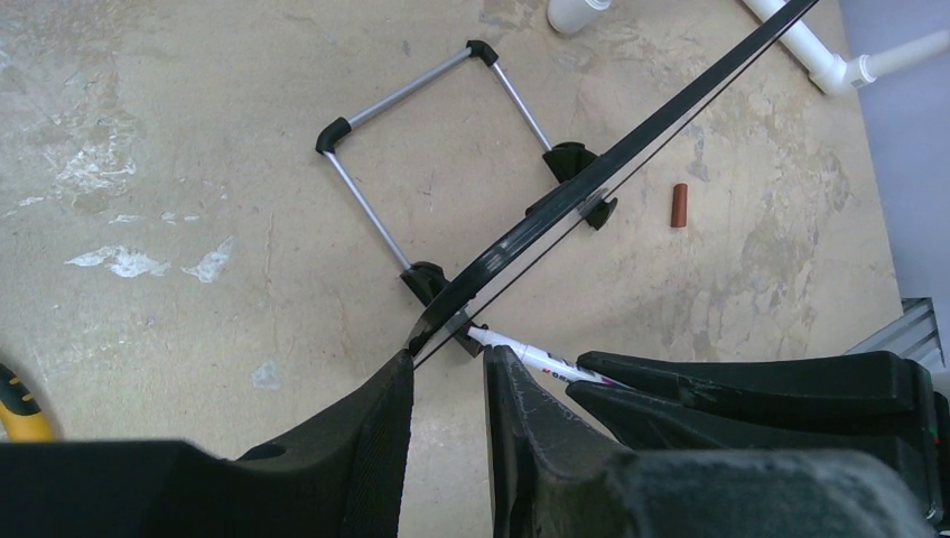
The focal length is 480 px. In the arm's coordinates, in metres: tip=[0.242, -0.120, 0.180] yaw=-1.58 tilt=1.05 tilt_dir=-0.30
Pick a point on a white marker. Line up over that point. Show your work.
White marker: pixel (536, 358)
Spot straight below the gripper: (344, 345)
Error right in the picture ≈ 0.066 m
Error up in the picture ≈ -0.004 m
Picture right, in the arm's axes = (cos(yaw), sin(yaw)) = (cos(-1.58), sin(-1.58)) = (-0.009, -1.000)
Picture up, in the arm's axes = (-sin(yaw), cos(yaw)) = (1.000, -0.009)
Move = error right × picture right + error up × picture up = 0.066 × (-0.009, -1.000) + (-0.004) × (1.000, -0.009) = (-0.005, -0.066) m
Target = tip + move = (0.242, -0.120) + (-0.005, -0.066) = (0.237, -0.186) m
Distance to move = √((-0.005)² + (-0.066)²) = 0.066 m
Already lined up (within 0.02 m)? 0.066 ≥ 0.02, so no
